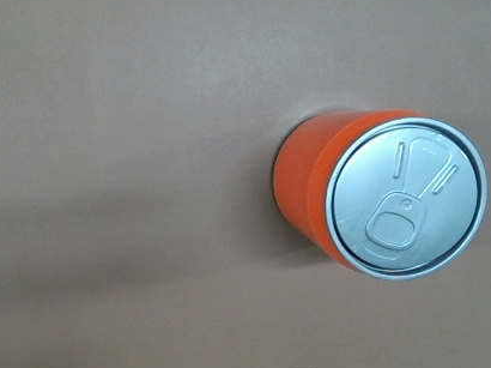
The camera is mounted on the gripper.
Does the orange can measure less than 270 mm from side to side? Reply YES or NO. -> YES
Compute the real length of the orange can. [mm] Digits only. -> 242
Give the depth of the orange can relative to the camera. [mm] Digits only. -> 459
